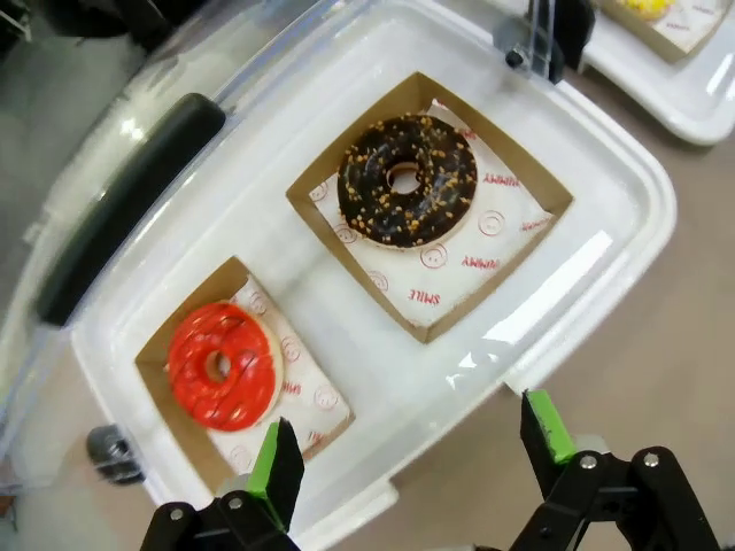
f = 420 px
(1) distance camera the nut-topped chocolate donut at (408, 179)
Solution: about 26.9 centimeters
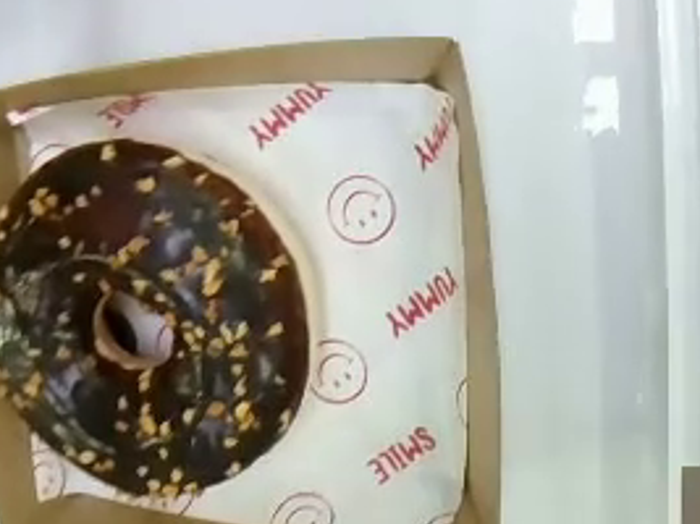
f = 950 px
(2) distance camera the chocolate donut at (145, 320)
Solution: about 24.2 centimeters
